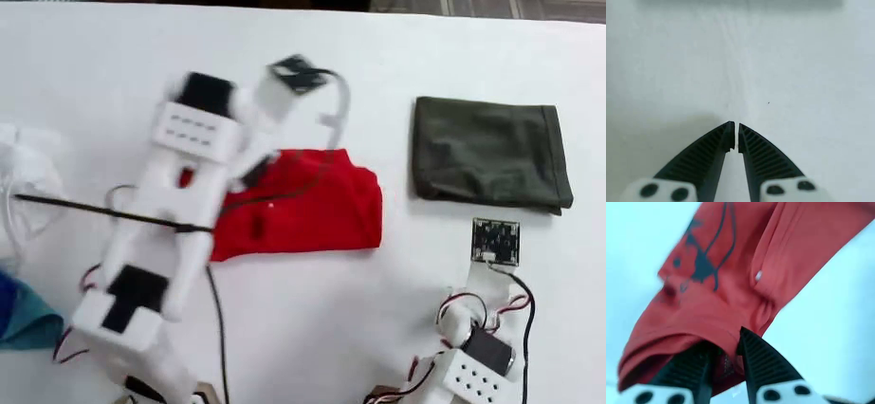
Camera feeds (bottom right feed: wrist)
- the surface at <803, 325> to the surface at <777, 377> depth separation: 15 cm
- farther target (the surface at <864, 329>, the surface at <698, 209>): The surface at <864, 329>
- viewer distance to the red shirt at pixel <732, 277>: 20 cm
